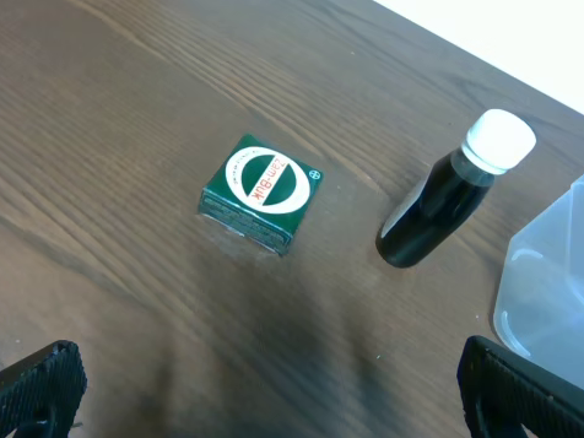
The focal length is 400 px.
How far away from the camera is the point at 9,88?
267 millimetres

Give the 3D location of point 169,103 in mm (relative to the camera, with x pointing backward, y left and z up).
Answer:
(-310, 97, 91)

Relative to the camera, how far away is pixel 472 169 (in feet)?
0.725

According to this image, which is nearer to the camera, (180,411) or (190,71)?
(180,411)

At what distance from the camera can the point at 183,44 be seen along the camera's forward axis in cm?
36.3

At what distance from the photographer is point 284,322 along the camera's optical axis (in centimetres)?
23.0

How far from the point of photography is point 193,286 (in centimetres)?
22.5

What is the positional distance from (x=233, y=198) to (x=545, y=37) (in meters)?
0.489

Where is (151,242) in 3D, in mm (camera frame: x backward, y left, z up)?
(-233, 84, -14)

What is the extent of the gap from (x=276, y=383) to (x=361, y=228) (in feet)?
0.428

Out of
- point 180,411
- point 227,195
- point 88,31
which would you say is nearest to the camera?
point 180,411

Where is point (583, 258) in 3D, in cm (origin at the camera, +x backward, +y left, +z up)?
(-22.7, -15.8, -2.1)

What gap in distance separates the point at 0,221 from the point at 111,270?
0.068m

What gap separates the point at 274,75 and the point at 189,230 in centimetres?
19.9

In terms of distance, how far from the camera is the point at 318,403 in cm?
21.0

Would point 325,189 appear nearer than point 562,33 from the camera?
Yes

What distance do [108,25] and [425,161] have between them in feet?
1.020

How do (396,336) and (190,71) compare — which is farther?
(190,71)

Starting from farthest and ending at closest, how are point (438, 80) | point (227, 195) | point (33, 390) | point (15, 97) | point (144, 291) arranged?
point (438, 80) > point (15, 97) > point (227, 195) > point (144, 291) > point (33, 390)

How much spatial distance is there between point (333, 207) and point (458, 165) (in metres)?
0.097

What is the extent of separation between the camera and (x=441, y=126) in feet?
1.358

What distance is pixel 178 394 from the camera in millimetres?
190

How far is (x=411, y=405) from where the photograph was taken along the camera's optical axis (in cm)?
22.6
